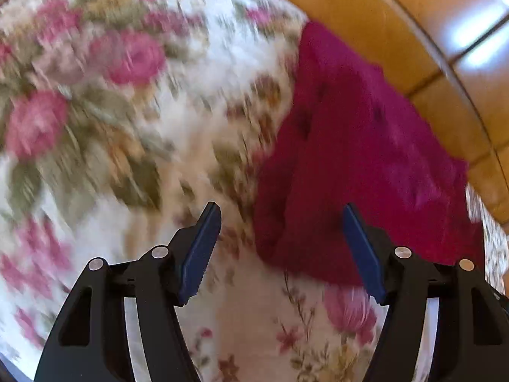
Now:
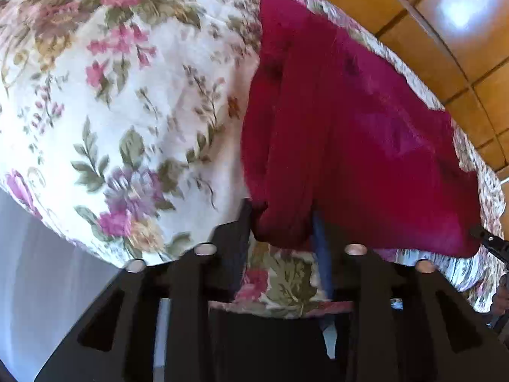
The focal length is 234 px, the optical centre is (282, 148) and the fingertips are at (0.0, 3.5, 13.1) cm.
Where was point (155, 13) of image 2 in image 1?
[79, 181]
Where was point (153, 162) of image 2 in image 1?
out of view
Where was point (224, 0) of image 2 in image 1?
[209, 103]
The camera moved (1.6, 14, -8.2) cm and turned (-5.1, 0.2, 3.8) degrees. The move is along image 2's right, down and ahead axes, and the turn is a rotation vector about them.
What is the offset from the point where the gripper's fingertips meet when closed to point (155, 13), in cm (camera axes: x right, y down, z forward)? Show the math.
In image 1: (79, 181)
Lens distortion: too large to triangulate
Depth ≈ 16.9 cm
Right of the camera ≈ -11.9 cm
Down from the camera ≈ -12.6 cm
From the fingertips = (right, down, depth) − fingertips = (-11.9, -12.6, 16.9) − (0.0, 3.5, 13.1) = (-11.9, -16.1, 3.8) cm
If I closed now, would that point be between the fingertips? no
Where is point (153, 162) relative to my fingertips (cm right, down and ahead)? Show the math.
In image 1: out of view, so can't triangulate
Depth ≈ 12.7 cm
Right of the camera ≈ -7.8 cm
Down from the camera ≈ 0.9 cm
From the fingertips = (right, down, depth) − fingertips = (-7.8, 0.9, 12.7) − (0.0, 3.5, 13.1) = (-7.8, -2.6, -0.4) cm
If I closed now, would that point be between the fingertips? no
